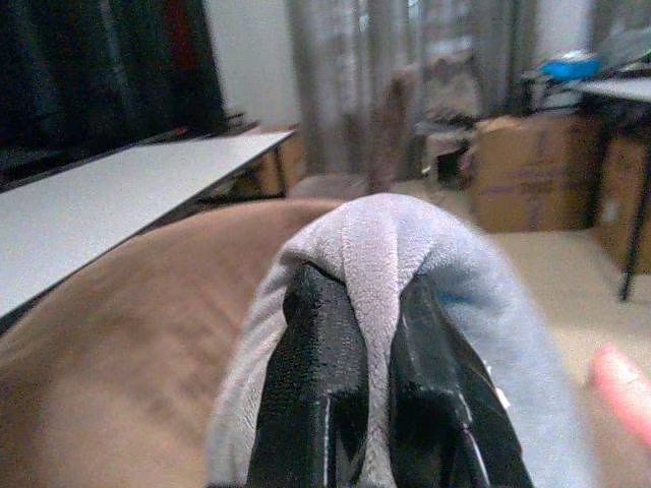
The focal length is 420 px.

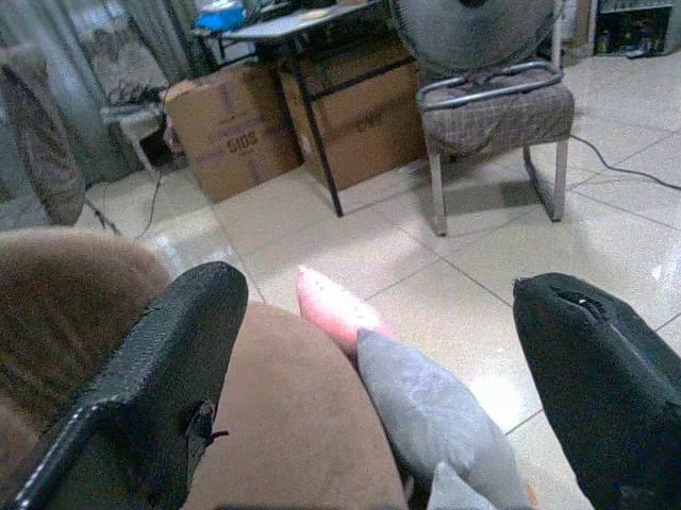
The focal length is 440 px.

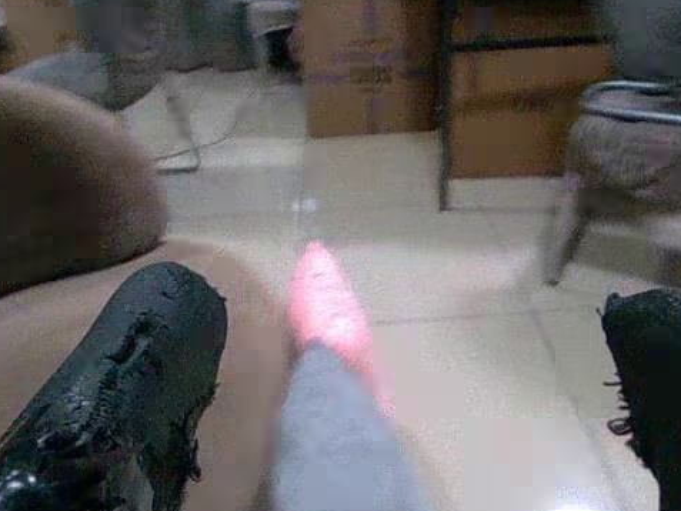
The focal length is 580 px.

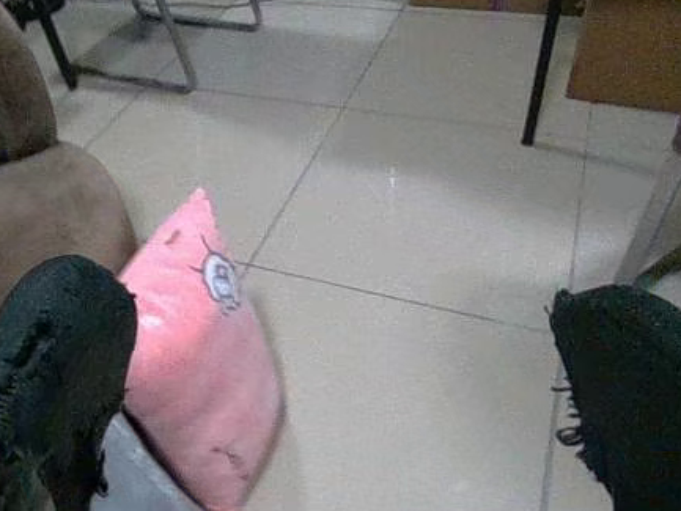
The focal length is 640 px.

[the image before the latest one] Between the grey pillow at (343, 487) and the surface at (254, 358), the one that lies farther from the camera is the surface at (254, 358).
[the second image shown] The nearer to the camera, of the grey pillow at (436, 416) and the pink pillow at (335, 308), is the grey pillow.
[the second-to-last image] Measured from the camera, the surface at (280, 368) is 72 cm away.
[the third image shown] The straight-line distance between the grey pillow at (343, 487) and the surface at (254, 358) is 20 cm.
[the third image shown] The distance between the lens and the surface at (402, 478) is 65 cm.
